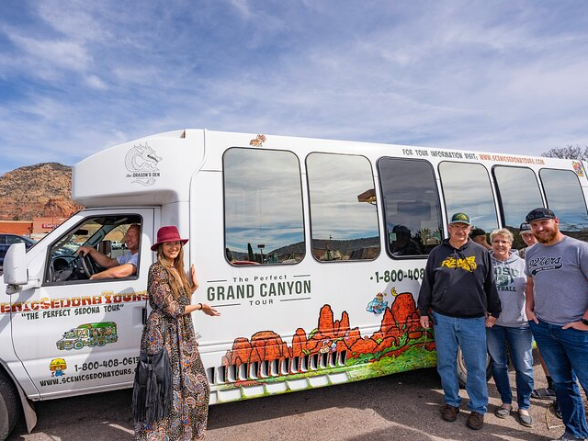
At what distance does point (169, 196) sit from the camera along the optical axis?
3631 mm

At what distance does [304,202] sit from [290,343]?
1.47m

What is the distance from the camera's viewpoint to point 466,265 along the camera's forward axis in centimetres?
381

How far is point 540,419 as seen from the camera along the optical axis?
157 inches

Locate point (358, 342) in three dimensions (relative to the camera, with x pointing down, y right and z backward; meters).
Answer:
(1.34, 0.71, -4.12)

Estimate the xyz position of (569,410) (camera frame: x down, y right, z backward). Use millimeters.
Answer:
(1718, 2491, -3427)

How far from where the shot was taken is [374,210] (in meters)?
4.29

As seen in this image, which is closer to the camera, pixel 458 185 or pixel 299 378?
pixel 299 378

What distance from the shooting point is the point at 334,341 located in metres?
4.01

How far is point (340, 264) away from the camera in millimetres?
4041

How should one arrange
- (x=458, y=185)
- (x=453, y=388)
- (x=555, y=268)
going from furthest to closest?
(x=458, y=185), (x=453, y=388), (x=555, y=268)

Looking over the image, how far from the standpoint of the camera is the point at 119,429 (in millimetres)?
3686

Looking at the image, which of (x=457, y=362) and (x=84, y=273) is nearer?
(x=84, y=273)

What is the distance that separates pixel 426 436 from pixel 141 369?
9.03 feet

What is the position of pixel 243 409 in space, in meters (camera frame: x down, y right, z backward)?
(2.12, -0.56, -4.17)

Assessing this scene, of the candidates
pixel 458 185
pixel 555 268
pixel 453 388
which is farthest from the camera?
pixel 458 185

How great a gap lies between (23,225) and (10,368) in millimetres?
35051

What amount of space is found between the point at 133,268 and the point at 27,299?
92 cm

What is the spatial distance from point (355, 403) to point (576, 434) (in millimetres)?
2057

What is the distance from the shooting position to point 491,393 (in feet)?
15.2

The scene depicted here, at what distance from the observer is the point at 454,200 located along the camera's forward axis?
470 centimetres

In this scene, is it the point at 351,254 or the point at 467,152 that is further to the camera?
the point at 467,152

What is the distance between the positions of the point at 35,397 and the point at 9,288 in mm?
1026
